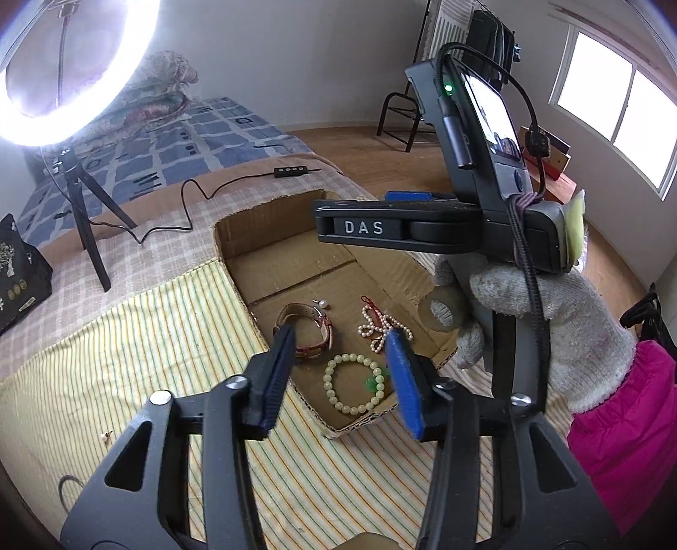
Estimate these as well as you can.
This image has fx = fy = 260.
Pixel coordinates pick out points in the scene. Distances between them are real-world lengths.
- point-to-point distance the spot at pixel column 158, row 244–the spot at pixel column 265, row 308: 20.8 centimeters
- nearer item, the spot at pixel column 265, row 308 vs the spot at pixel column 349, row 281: The spot at pixel column 265, row 308
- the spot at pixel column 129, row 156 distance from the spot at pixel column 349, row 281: 78.5 centimeters
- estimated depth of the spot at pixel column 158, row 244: 31.9 centimeters
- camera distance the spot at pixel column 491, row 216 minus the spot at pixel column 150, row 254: -20.9 centimeters
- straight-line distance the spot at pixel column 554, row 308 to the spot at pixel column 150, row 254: 42.7 centimeters
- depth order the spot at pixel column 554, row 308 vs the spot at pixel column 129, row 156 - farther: The spot at pixel column 129, row 156
